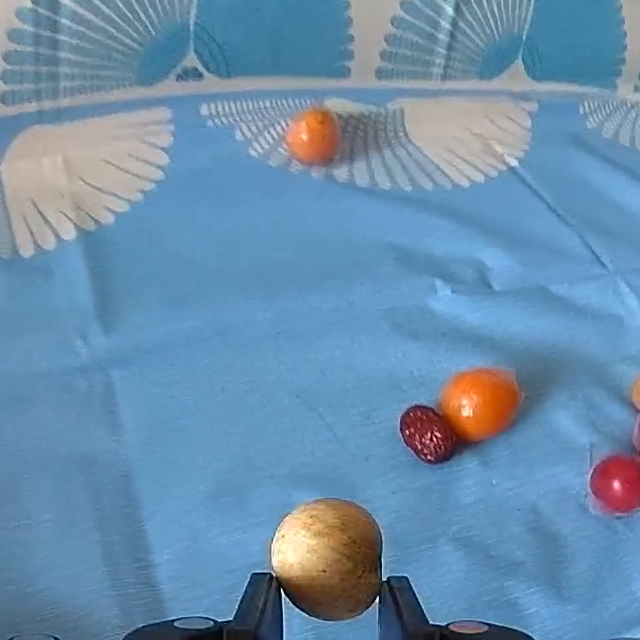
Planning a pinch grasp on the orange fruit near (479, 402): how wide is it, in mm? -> 39 millimeters
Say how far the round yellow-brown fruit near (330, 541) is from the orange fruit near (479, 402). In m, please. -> 0.21 meters
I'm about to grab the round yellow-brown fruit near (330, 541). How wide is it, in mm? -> 23 millimeters
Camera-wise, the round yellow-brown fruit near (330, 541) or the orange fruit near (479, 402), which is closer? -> the round yellow-brown fruit
